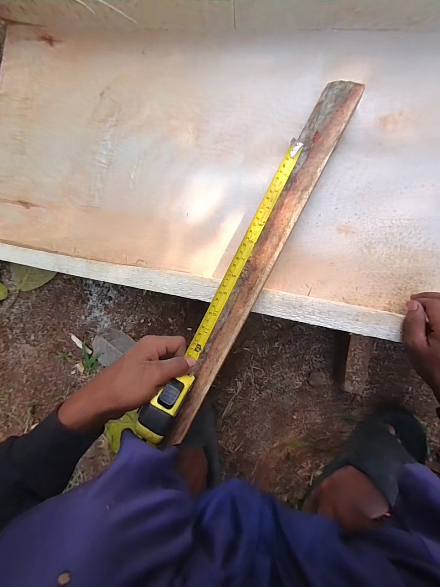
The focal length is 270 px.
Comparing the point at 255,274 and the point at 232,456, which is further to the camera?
the point at 232,456

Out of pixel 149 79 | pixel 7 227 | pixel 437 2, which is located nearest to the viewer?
pixel 437 2

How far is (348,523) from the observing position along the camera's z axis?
0.398m

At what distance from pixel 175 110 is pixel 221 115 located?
0.288 ft

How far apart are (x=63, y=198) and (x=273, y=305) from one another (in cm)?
46.1

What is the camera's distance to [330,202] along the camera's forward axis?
17.33 inches

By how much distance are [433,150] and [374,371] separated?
1.234 ft

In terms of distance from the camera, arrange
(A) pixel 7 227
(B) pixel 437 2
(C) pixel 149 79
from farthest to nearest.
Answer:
(A) pixel 7 227 → (C) pixel 149 79 → (B) pixel 437 2

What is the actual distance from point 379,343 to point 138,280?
453mm

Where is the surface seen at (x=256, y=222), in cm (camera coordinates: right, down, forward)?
(4.8, -9.4, 35.4)

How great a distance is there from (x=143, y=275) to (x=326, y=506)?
0.484 meters

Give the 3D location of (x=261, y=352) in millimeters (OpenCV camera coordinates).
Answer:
(81, 116, 525)

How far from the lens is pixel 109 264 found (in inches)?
18.30

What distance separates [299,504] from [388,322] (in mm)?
395

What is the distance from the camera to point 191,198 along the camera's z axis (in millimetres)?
486

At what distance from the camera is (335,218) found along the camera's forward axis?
0.439 metres

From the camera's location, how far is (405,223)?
417 mm

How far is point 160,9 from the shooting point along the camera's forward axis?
0.451 metres

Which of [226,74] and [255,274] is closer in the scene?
[255,274]

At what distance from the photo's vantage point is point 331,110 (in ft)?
1.301

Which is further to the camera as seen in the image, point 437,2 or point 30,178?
point 30,178

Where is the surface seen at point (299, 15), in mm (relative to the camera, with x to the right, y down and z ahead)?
(124, -431, 416)

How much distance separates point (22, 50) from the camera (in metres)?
0.542
